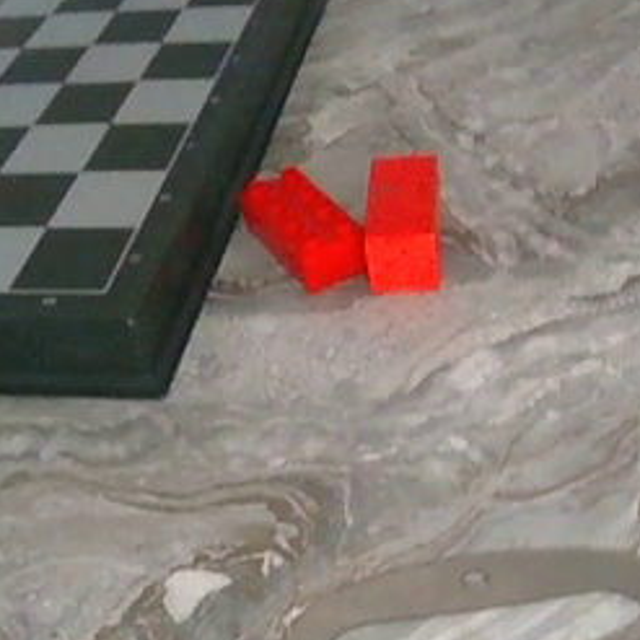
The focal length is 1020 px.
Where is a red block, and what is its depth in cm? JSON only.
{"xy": [301, 226], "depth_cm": 43.4}
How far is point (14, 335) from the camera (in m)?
0.388
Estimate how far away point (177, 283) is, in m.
0.414
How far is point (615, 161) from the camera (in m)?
0.484
